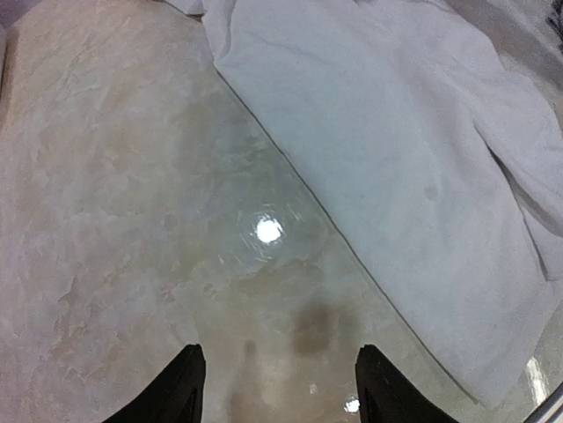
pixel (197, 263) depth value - 18.1 cm.
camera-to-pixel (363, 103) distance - 20.0 cm.
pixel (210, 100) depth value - 20.8 cm.
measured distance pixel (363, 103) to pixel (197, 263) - 15.8 cm.
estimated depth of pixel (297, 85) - 20.7 cm.
